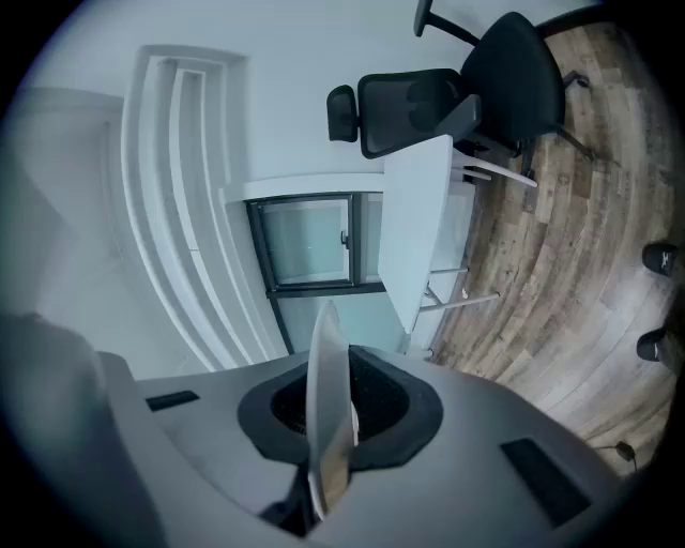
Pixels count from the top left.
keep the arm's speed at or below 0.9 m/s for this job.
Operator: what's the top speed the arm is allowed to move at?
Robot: 0.9 m/s
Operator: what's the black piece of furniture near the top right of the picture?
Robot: chair
Operator: Give the depth of the spot at pixel 252,350 relative to the camera. Reply in plain English.
Robot: Its depth is about 1.433 meters.
Operator: The spot at pixel 454,346 and the spot at pixel 262,136: which of them is farther from the lens? Reply in plain English.
Robot: The spot at pixel 454,346 is further away.
Operator: If I'm looking through this camera, how far away is the long white table located at 419,231? Reply in plain English.
Robot: 0.561 meters, roughly.
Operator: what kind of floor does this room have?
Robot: wood-look planks
Operator: What is the range offset of the spot at pixel 252,202 behind the spot at pixel 386,247? Reply in plain English.
Robot: 0.162 meters.
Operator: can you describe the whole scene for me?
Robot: it's a wide fisheye view of a pale-walled room, turned on its side, with some furniture and a dark-framed window. part of the gripper fills the bottom of the view, and someone's dark shoes show at the right edge.
